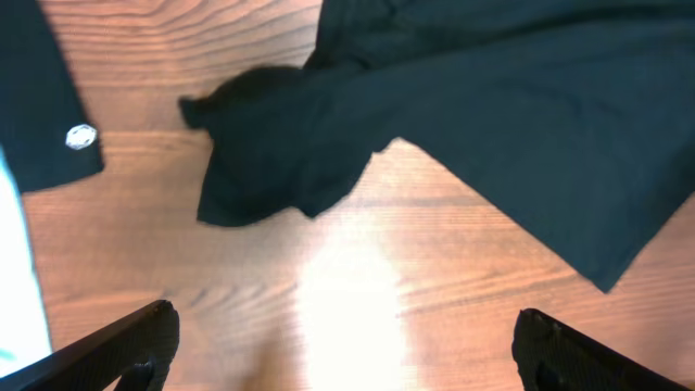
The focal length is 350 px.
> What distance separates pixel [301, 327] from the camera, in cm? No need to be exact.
It's 39 cm away.
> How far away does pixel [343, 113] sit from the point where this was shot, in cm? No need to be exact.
About 33 cm.
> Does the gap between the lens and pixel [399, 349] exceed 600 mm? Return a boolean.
False
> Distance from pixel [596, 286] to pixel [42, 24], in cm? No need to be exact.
Best guess: 62 cm.
